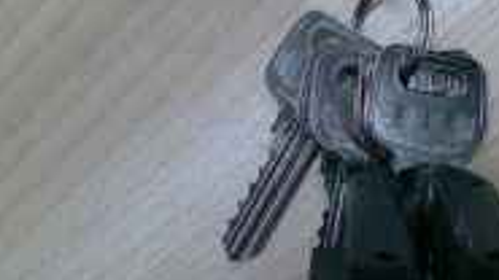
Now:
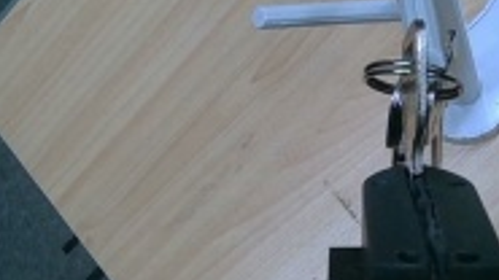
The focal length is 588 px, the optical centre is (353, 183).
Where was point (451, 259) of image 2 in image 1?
on the gripper
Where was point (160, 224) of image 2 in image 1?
out of view
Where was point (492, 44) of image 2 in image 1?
out of view
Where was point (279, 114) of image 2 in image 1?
out of view
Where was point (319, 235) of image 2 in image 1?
out of view
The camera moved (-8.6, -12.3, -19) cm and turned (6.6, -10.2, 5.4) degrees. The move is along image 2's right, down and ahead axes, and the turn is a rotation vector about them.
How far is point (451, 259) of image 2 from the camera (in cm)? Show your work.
In image 1: it moves with the camera, so can't triangulate
Depth ≈ 8.4 cm
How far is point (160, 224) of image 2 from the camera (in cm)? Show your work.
In image 1: out of view, so can't triangulate
Depth ≈ 37.8 cm
